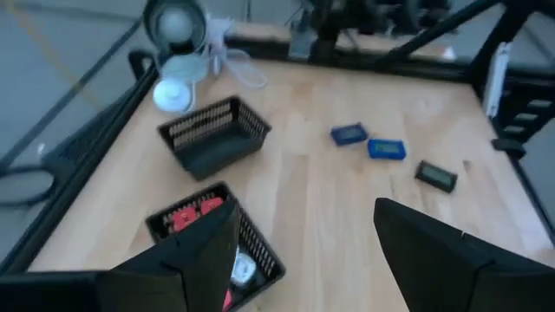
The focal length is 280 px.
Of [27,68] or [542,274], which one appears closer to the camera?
[542,274]

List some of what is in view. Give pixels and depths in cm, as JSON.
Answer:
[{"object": "filled basket", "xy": [264, 255], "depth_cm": 34.5}]

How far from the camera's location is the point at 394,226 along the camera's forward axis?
9.1 cm

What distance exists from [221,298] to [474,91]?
2.538 feet

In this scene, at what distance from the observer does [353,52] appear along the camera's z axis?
27.80 inches

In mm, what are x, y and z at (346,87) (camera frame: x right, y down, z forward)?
(152, -165, 643)

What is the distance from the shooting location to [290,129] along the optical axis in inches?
21.50

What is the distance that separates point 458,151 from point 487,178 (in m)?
0.070

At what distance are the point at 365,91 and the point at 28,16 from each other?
3.251m

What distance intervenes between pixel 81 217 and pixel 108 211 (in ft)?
0.124

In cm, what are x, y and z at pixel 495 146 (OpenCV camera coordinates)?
(42.1, -2.3, 54.2)

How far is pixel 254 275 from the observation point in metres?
0.351

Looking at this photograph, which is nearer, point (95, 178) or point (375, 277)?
point (375, 277)

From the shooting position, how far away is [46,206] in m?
0.402

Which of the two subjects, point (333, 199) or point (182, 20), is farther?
point (182, 20)

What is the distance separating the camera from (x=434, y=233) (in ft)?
0.241

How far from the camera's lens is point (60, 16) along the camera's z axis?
249.8 cm

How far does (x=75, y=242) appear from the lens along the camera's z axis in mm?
382
